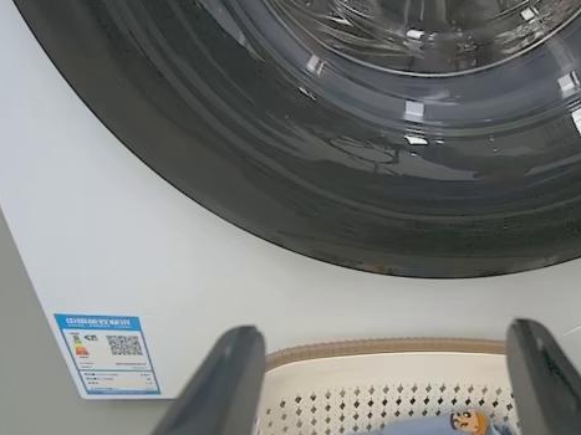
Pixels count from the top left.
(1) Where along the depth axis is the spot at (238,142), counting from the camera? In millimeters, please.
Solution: 376
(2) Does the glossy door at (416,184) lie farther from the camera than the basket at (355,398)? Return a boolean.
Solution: false
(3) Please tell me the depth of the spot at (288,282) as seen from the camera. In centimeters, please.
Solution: 47.5
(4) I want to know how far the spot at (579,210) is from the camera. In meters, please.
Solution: 0.375
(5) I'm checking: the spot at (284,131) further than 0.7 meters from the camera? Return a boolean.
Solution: false
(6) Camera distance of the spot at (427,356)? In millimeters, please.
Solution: 481
